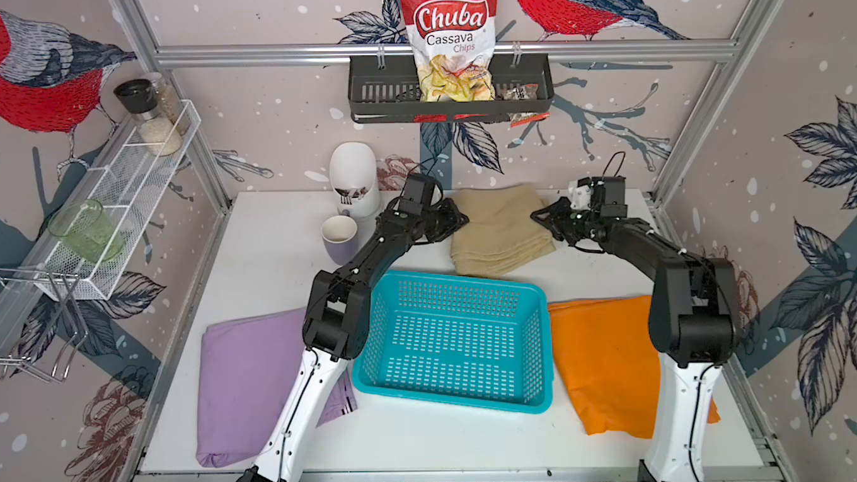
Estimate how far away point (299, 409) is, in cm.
68.8
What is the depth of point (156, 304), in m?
0.986
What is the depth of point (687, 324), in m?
0.593
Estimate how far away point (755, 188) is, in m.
0.929
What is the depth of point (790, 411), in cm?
83.1
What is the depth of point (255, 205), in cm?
125.0
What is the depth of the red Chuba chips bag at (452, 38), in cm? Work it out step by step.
Actual span ~ 15.9 cm
Edges: (410, 41), (495, 36)
Span in the image = sqrt((495 - 410)**2 + (41 - 36)**2) = 85 px
Focal length ~ 460 px
Distance from the camera = focal length * actual span / span in the image = 460 * 15.9 / 85 = 86.0 cm
